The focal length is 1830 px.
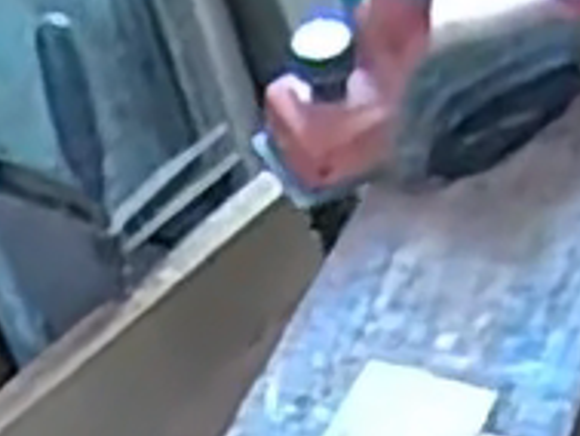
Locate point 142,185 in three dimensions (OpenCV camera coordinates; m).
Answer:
(-0.104, -0.023, 1.308)

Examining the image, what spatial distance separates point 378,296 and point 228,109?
376 millimetres

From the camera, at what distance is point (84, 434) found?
1.262m

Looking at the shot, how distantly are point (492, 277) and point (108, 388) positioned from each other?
12.55 inches

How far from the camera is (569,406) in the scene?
101.4 cm

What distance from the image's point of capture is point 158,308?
1.292 metres

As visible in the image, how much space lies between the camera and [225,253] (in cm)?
130.7

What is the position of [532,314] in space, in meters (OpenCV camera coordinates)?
(0.142, 0.057, 1.065)

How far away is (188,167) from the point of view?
1338 mm

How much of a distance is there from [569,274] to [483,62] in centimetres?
13.8

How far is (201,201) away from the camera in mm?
1352

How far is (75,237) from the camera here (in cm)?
138.0

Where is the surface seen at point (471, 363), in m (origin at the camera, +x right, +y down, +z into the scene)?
(0.104, 0.084, 1.045)

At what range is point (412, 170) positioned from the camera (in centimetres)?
114.1

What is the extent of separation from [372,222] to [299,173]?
0.056 meters

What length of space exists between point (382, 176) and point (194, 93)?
0.263 meters

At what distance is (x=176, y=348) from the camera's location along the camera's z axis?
1.298m

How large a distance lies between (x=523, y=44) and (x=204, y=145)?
32.4 cm
